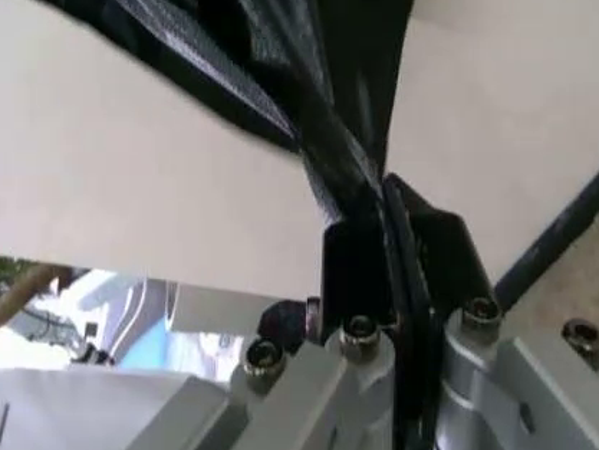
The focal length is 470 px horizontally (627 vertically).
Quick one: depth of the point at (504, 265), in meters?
0.671 meters from the camera.

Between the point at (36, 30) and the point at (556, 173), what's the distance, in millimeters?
About 557 millimeters.

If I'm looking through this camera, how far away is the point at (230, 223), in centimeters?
It's about 57.1 centimeters away.

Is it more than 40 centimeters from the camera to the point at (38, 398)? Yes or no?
yes

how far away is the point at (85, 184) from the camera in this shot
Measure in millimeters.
Approximately 514 millimeters.

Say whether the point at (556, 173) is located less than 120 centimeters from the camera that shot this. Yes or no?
yes

